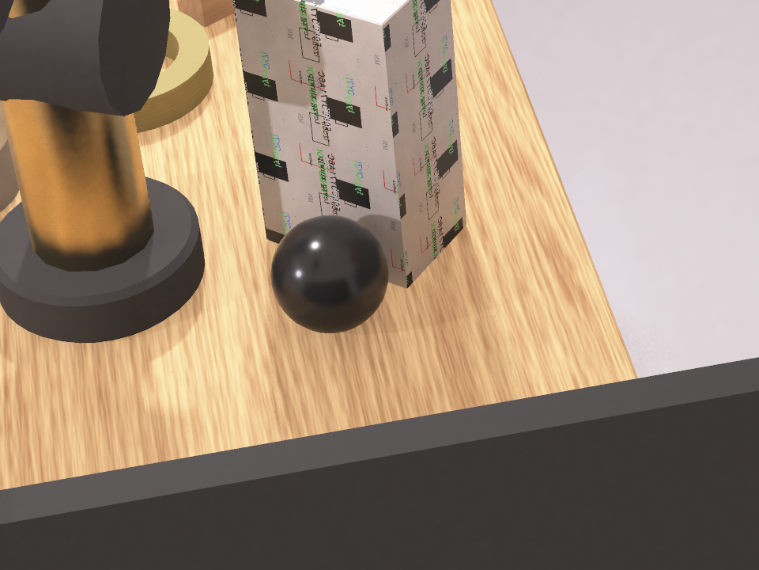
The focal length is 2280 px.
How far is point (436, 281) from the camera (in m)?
1.33
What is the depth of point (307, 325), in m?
1.28
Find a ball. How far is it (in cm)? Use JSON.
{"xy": [329, 274], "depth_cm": 125.3}
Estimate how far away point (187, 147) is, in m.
1.45
